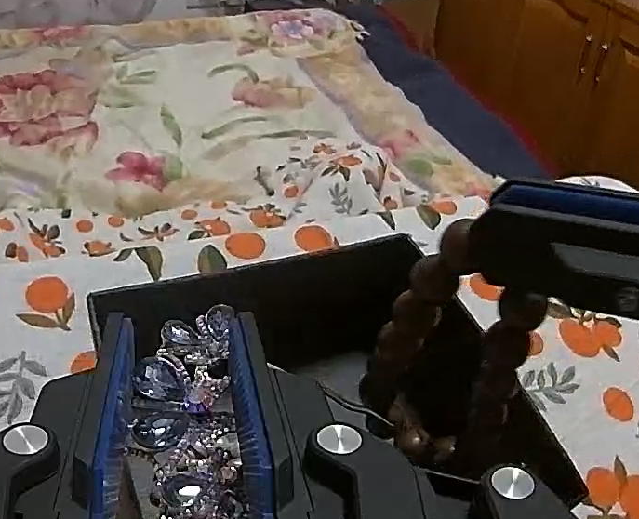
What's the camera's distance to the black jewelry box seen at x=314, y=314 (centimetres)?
23.1 centimeters
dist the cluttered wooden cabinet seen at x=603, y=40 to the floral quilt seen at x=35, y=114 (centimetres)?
136.2 centimeters
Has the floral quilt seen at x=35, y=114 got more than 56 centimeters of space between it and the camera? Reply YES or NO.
YES
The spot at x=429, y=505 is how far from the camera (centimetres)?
8.0 centimeters
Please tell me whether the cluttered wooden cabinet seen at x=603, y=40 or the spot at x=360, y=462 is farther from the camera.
the cluttered wooden cabinet seen at x=603, y=40
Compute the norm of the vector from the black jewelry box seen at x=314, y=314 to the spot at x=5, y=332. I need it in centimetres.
13.7 centimeters
